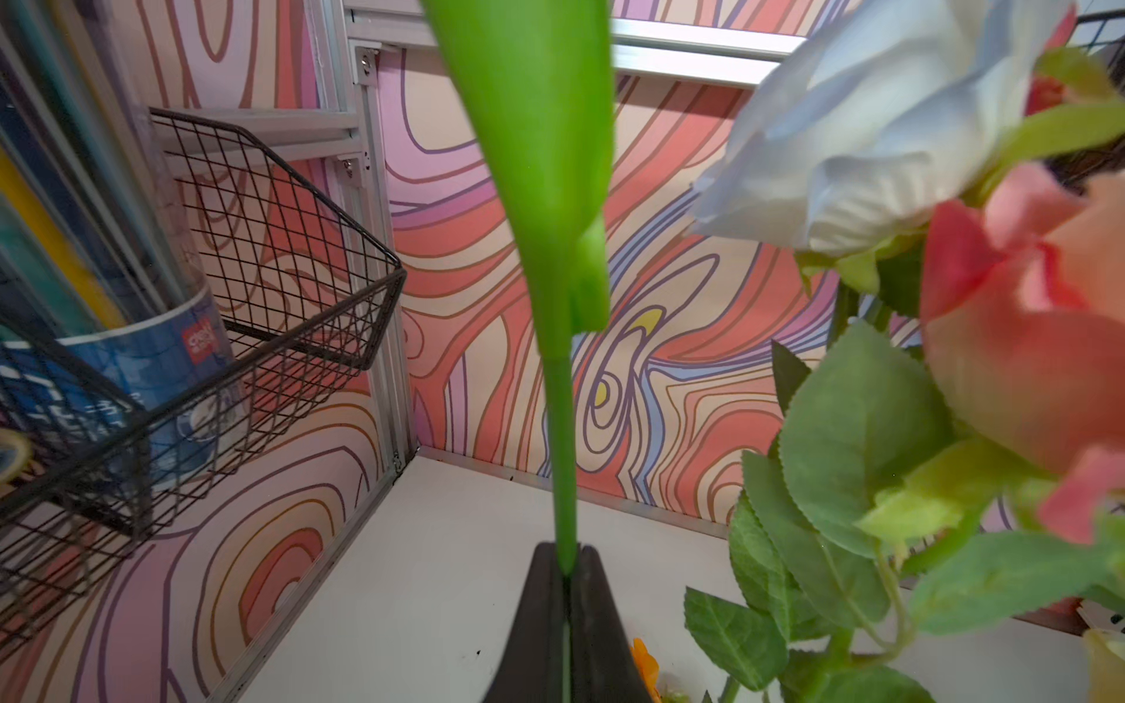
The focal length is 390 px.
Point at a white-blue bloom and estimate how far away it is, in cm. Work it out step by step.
Pixel: (865, 135)
Endpoints: (799, 47), (968, 183)
Size in the image = √((968 − 799)² + (183 − 47)²) = 217 px
Physical size ≈ 4.2 cm
Distance = focal length × physical size / size in the image = 390 × 4.2 / 217 = 7.5 cm
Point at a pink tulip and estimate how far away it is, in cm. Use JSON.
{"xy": [1025, 265], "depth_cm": 6.7}
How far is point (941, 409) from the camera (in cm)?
9.4
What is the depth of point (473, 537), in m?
0.45
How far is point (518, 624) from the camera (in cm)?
6.9
